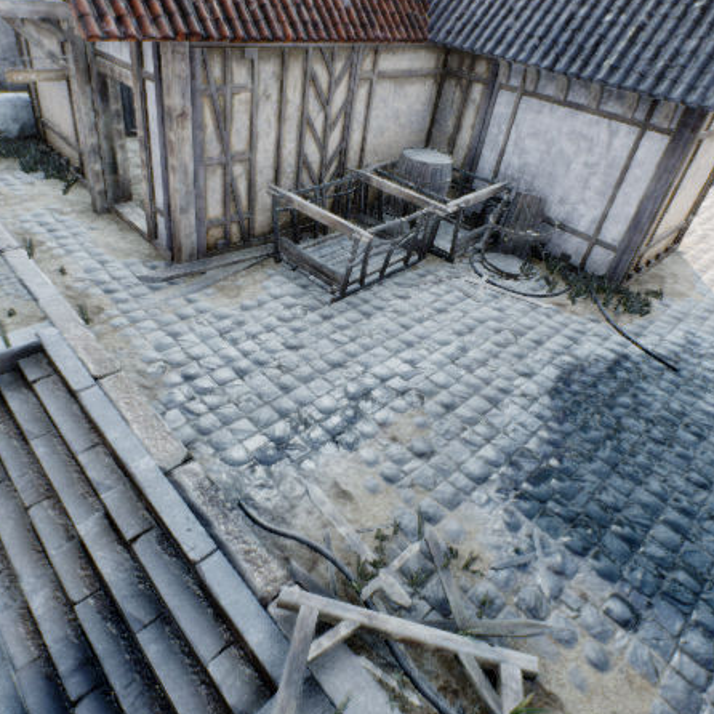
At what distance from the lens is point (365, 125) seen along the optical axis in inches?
318

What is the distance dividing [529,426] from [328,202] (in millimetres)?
4972

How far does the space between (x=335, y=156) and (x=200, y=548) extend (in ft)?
20.3

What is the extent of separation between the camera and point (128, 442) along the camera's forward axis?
15.4 ft

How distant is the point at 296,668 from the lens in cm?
340

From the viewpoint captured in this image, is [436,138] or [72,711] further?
[436,138]

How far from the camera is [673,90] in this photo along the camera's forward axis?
19.8 feet

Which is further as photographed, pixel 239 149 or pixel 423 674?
pixel 239 149

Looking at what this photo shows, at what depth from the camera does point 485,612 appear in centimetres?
408

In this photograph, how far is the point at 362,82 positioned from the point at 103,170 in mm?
4364

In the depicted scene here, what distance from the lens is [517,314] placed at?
7.42 m

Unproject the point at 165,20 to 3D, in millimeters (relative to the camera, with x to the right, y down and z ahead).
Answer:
(-2055, -3617, 5090)

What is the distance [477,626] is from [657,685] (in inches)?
49.1

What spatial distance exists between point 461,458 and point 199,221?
4.58 meters

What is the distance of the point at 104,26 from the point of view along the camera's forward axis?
469 centimetres

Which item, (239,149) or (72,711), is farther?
(239,149)

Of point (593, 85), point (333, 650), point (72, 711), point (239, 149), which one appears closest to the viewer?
point (333, 650)

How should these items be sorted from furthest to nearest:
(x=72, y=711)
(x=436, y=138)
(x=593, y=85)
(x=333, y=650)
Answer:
(x=436, y=138), (x=593, y=85), (x=72, y=711), (x=333, y=650)

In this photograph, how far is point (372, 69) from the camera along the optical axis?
24.8 feet

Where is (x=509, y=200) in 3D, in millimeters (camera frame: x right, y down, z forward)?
(2616, -2717, 8732)

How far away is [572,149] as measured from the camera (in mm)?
7912

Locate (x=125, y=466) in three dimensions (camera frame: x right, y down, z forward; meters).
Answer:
(-2.05, 0.95, 4.54)

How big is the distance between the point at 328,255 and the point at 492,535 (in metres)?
4.69
